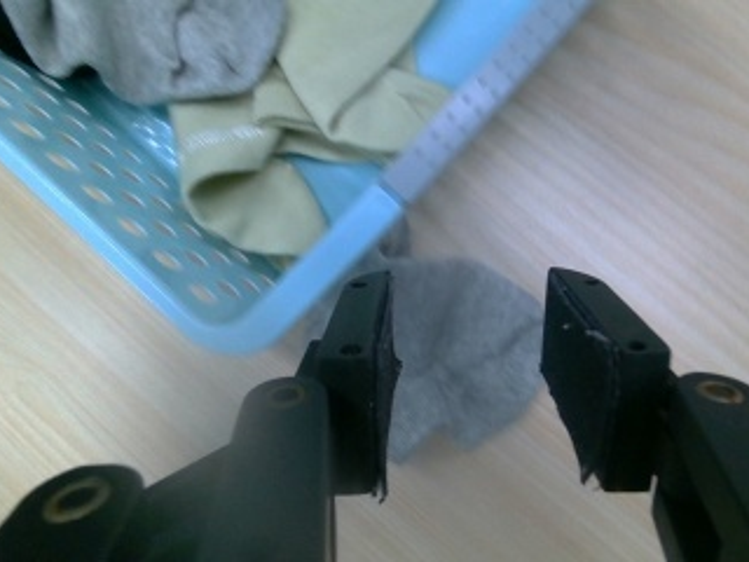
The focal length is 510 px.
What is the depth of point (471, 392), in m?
0.21
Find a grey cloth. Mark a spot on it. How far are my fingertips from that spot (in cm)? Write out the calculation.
Where the fingertips would meet: pixel (465, 310), depth ~ 11.2 cm
Grey cloth: pixel (169, 50), depth ~ 20.1 cm
Forward = object depth - fingertip depth = 20.1 - 11.2 = 8.9 cm
Right of the fingertips ~ -11.0 cm
Down from the fingertips ~ -9.8 cm
Total distance = sqrt(forward**2 + right**2 + down**2) = sqrt(8.9**2 + (-11.0)**2 + (-9.8)**2) = 17.2 cm
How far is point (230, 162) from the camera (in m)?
0.18
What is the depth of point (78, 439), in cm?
23.3
